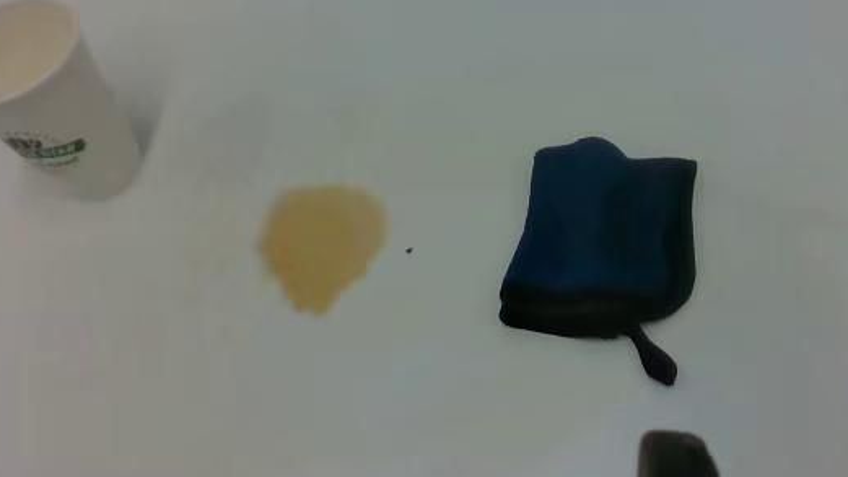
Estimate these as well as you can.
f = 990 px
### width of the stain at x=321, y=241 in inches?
3.0

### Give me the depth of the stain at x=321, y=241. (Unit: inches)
24.4

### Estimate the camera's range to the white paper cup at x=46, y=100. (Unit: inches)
22.9

